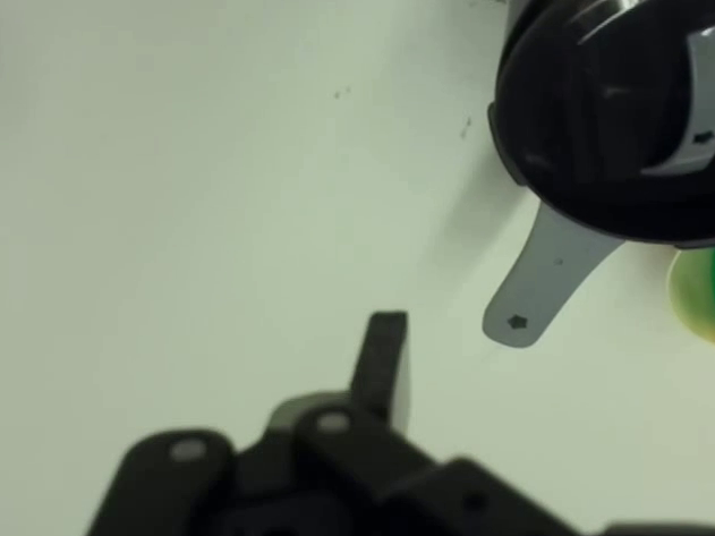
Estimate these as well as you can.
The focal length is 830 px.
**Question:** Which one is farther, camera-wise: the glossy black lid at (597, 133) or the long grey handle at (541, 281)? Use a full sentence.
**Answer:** Between the glossy black lid at (597, 133) and the long grey handle at (541, 281), the object deeper in the scene is the long grey handle.

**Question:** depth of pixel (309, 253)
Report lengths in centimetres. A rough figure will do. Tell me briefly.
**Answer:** Pixel (309, 253) has a depth from the camera of 40 cm.

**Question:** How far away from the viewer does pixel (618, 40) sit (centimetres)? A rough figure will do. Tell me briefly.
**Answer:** Pixel (618, 40) has a depth from the camera of 21 cm.

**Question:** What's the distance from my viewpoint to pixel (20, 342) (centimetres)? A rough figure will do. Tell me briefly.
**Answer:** The range from the camera to pixel (20, 342) is 47 cm.

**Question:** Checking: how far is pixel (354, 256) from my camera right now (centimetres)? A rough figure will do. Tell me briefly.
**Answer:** The z-distance from the camera to pixel (354, 256) is 40 cm.

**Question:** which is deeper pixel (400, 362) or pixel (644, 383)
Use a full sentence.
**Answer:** Given pixel (400, 362) and pixel (644, 383), the farther one from the lens is pixel (644, 383).

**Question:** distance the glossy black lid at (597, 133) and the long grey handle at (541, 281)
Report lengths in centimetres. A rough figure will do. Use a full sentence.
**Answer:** The estimated distance from the long grey handle at (541, 281) to the glossy black lid at (597, 133) is 8 cm.

